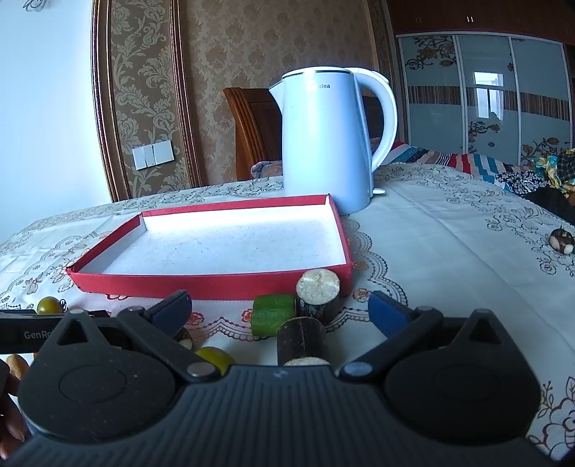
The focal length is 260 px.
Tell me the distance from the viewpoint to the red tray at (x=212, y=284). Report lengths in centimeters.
23.3
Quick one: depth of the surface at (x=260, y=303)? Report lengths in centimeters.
19.4
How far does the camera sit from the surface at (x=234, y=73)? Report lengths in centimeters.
125.1
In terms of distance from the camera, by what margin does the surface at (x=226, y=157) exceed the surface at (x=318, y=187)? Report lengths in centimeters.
91.7
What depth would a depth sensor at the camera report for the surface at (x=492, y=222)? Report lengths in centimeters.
31.6
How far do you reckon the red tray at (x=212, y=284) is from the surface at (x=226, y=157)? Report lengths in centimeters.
119.1
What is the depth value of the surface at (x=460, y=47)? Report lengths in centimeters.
221.5
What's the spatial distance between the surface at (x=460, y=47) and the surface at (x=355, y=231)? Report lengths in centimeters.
367.3
